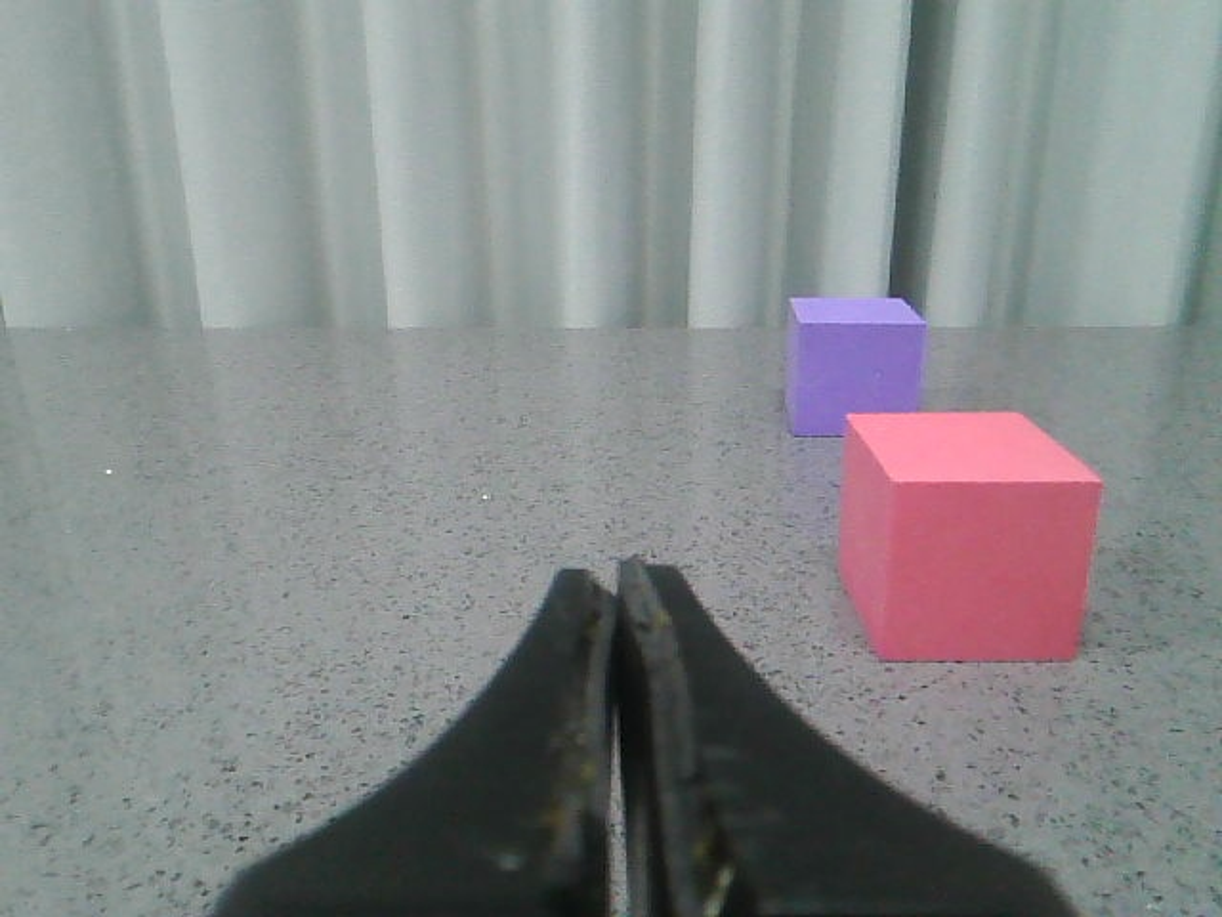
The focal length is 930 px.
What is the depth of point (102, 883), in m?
0.214
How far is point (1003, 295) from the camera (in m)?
0.714
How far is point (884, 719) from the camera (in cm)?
26.5
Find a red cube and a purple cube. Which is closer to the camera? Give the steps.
Red cube: at (967, 535), depth ≈ 27.8 cm
Purple cube: at (854, 363), depth ≈ 46.5 cm
Compare the depths: 27.8 < 46.5
Answer: red cube
